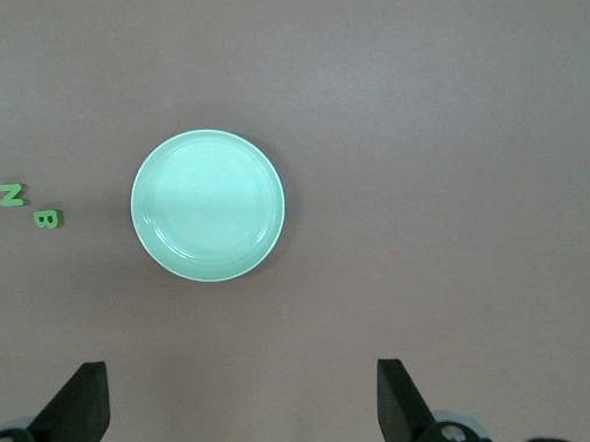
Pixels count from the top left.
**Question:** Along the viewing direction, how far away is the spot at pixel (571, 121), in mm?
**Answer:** Roughly 604 mm.

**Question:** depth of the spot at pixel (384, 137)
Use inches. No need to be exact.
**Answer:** Roughly 24 in from the viewpoint.

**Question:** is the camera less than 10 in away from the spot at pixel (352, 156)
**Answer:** No

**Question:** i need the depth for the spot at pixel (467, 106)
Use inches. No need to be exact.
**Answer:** I'd say 23 in.

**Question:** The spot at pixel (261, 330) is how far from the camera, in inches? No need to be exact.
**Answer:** Roughly 25 in from the viewpoint.

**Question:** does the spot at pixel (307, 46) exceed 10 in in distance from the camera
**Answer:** Yes

